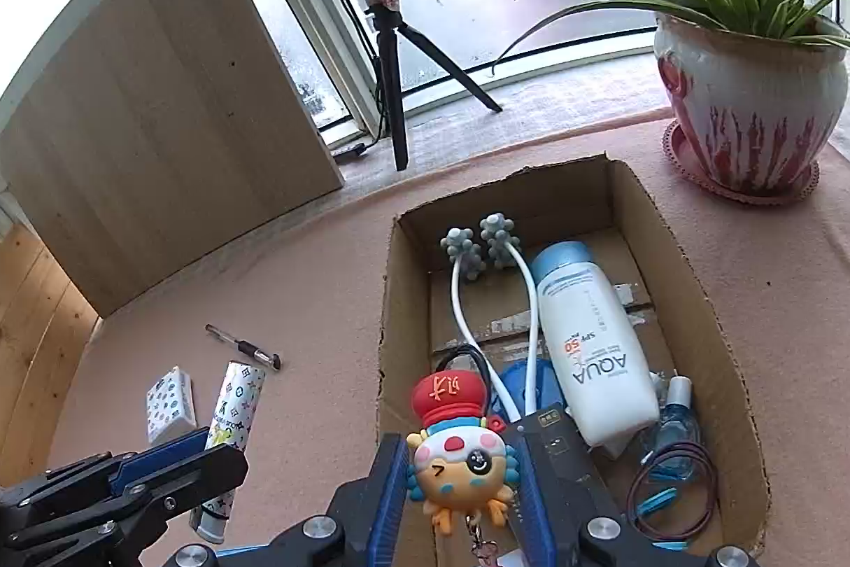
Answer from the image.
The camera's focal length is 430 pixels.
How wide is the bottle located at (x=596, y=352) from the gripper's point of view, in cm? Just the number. 4.5
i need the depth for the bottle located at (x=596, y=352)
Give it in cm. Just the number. 20.2
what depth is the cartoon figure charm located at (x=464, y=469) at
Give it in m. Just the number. 0.103
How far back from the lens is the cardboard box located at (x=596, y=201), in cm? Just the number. 29.3
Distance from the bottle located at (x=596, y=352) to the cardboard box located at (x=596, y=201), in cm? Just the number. 14.3
